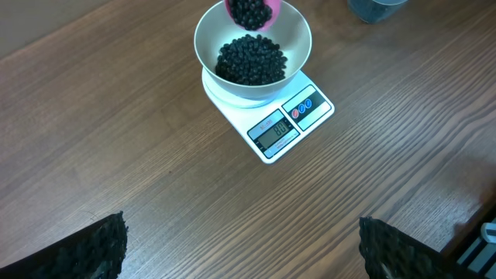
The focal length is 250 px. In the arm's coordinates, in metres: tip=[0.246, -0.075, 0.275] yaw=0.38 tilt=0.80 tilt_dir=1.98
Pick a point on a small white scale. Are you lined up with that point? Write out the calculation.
Small white scale: pixel (274, 121)
Going straight down, the gripper lands at: (253, 229)
Offset right in the picture ≈ 0.034 m
Offset up in the picture ≈ 0.162 m
Picture right, in the arm's axes = (cos(yaw), sin(yaw)) = (cos(0.38), sin(0.38)) = (0.929, 0.371)
Picture up, in the arm's axes = (-sin(yaw), cos(yaw)) = (-0.371, 0.929)
Move = offset right × picture right + offset up × picture up = 0.034 × (0.929, 0.371) + 0.162 × (-0.371, 0.929) = (-0.029, 0.163) m
Goal = tip + move = (0.246, -0.075) + (-0.029, 0.163) = (0.217, 0.088) m
Length of the move = √((-0.029)² + 0.163²) = 0.166 m
Lined up (within 0.02 m)? 0.166 ≥ 0.02, so no
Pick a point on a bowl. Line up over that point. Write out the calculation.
Bowl: pixel (218, 30)
Going straight down, the gripper lands at: (253, 229)
Offset right in the picture ≈ -0.055 m
Offset up in the picture ≈ 0.298 m
Picture right, in the arm's axes = (cos(yaw), sin(yaw)) = (cos(0.38), sin(0.38)) = (0.929, 0.371)
Picture up, in the arm's axes = (-sin(yaw), cos(yaw)) = (-0.371, 0.929)
Move = offset right × picture right + offset up × picture up = -0.055 × (0.929, 0.371) + 0.298 × (-0.371, 0.929) = (-0.162, 0.256) m
Goal = tip + move = (0.246, -0.075) + (-0.162, 0.256) = (0.084, 0.181) m
Length of the move = √((-0.162)² + 0.256²) = 0.303 m
Lined up before moving (within 0.02 m)? 0.303 ≥ 0.02, so no
